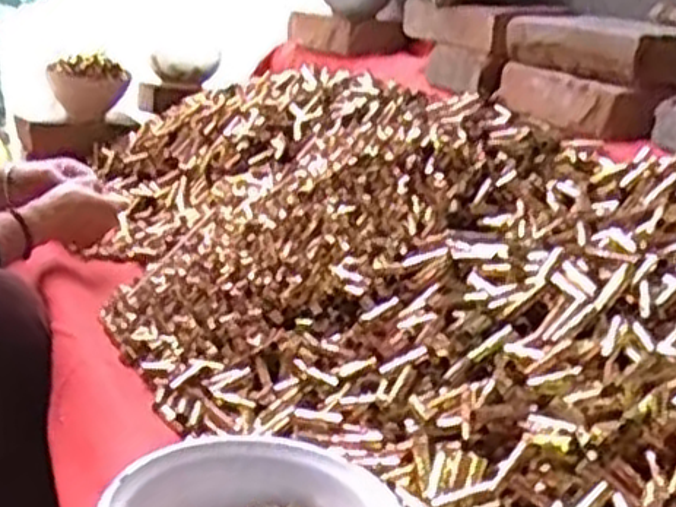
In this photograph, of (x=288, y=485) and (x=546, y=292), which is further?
(x=546, y=292)

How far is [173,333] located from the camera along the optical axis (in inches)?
35.89

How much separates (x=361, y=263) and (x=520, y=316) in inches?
6.61

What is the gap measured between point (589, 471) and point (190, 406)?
1.112 feet

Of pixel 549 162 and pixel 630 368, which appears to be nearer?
pixel 630 368

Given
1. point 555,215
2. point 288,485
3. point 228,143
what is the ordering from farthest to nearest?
point 228,143
point 555,215
point 288,485

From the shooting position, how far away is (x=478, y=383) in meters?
0.70

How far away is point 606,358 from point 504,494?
0.452 feet

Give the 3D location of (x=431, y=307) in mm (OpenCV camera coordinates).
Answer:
(76, 46, 815)

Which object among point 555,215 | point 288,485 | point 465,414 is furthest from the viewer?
point 555,215

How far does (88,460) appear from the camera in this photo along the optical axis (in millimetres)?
762

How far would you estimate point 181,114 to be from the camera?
4.853ft

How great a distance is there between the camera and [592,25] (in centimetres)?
105.2

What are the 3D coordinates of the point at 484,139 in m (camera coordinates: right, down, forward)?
(0.150, -0.117, 1.052)

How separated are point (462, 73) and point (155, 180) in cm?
45.1

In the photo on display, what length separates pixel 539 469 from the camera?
61.3 centimetres

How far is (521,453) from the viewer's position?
62.7cm

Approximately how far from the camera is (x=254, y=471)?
610mm

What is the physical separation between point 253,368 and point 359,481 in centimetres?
24.8

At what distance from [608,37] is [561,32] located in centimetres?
7.2

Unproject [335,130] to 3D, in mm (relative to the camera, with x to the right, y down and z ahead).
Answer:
(-6, -147, 1185)

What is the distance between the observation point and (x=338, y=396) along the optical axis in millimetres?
756

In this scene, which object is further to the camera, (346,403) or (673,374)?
(346,403)
